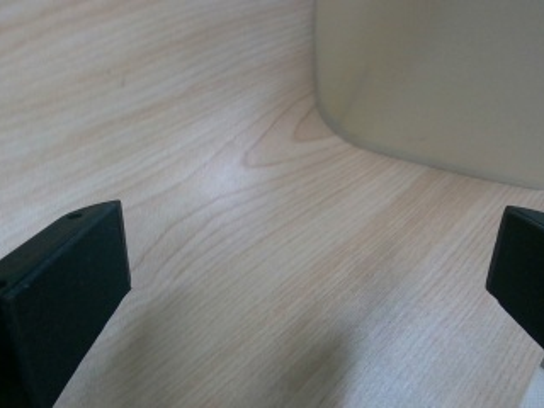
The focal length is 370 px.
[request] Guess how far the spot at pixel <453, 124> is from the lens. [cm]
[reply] 15.1 cm
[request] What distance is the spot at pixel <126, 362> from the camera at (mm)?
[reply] 101 mm
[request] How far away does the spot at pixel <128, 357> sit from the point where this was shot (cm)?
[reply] 10.2 cm
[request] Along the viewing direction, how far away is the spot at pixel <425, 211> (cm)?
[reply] 15.7 cm
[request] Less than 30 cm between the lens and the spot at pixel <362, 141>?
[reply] yes
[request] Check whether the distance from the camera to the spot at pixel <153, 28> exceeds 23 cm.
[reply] no
